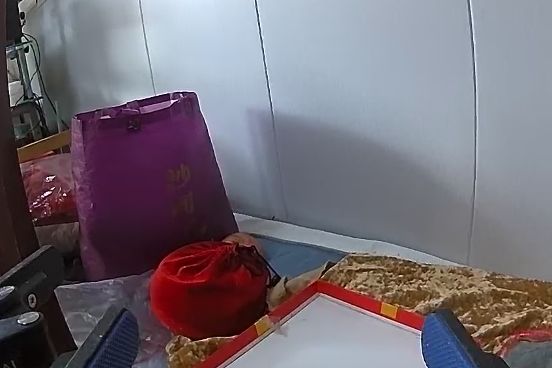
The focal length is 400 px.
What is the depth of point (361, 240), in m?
0.732
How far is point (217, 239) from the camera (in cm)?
71.6
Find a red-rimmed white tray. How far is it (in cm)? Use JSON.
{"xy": [359, 343], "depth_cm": 50.2}
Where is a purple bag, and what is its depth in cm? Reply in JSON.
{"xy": [149, 187], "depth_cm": 59.3}
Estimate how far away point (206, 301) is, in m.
0.526
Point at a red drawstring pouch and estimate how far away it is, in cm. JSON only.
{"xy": [210, 287], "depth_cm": 53.0}
